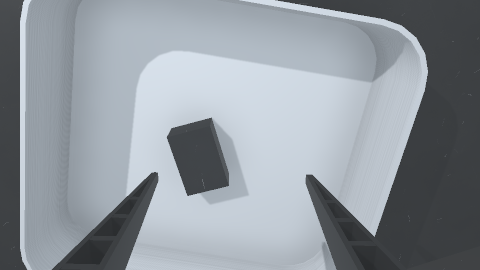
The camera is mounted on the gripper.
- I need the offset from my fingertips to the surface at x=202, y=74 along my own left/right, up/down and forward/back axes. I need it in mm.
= 28 to the left; 26 up; 138 forward
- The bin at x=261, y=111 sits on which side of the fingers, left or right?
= right
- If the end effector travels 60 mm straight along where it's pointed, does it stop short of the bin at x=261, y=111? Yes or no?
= yes
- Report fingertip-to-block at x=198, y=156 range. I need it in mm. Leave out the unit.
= 127
